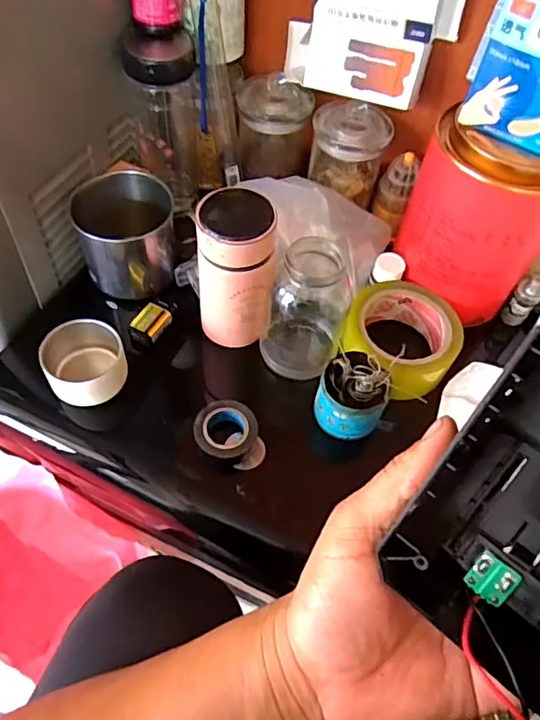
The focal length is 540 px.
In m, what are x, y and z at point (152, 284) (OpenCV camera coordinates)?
(-0.115, -0.074, 0.531)

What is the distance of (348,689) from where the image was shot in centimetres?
22.9

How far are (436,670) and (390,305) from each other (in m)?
0.354

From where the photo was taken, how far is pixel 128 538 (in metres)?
0.536

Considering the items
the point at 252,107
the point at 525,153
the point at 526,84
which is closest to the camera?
the point at 526,84

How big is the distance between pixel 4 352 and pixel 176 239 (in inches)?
7.82

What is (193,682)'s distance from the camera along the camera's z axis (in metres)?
0.242

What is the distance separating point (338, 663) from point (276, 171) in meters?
0.493

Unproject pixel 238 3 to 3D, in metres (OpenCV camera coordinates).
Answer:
(-0.029, -0.331, 0.503)

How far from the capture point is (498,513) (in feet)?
0.765

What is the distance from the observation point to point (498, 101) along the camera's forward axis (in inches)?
15.79

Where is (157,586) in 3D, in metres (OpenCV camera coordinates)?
(-0.077, 0.154, 0.369)

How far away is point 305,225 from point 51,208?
0.231 metres

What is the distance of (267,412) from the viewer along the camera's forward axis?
1.911ft

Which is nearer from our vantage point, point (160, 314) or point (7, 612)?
point (160, 314)

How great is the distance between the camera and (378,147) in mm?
532

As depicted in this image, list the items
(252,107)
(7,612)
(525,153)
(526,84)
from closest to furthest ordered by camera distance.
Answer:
1. (526,84)
2. (525,153)
3. (252,107)
4. (7,612)

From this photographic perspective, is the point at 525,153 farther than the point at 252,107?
No

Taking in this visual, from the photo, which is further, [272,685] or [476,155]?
[476,155]

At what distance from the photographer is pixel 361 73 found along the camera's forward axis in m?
0.490

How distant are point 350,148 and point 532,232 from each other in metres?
0.186

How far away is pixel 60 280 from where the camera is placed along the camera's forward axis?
542 millimetres

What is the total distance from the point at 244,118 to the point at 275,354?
24.6 cm
